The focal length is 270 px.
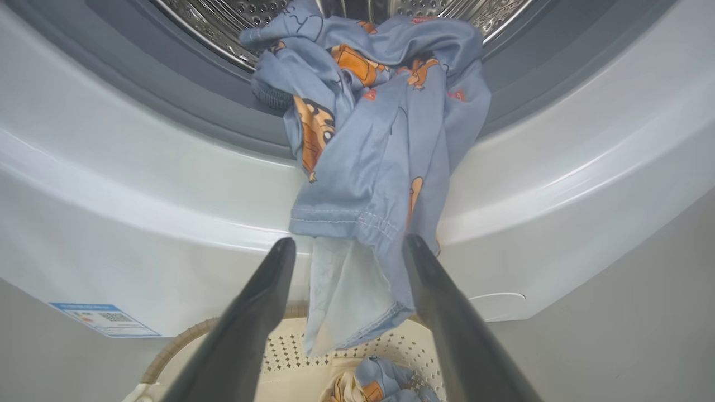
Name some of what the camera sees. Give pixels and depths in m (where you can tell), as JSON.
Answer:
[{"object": "drum", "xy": [223, 17]}, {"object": "grey gasket", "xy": [184, 106], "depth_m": 0.152}]

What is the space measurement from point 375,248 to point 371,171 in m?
0.04

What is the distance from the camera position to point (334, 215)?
0.16 metres

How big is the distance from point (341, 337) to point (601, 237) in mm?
250

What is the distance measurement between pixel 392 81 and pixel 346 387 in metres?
0.32

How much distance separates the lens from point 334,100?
5.82 inches

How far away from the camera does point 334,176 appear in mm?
150

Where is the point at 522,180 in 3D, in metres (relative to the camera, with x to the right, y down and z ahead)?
(0.124, -0.010, 0.202)

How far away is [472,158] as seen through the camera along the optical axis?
189mm

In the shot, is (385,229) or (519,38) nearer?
(385,229)

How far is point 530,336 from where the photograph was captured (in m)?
0.41

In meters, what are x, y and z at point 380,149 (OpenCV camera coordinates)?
(0.013, -0.024, 0.150)

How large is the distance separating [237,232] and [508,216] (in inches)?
8.39

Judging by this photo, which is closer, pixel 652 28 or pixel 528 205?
pixel 652 28

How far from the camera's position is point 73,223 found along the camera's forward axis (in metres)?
0.17

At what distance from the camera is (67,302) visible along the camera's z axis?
25.2 cm

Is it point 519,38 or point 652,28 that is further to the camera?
point 519,38

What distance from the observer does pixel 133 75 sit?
0.14 metres
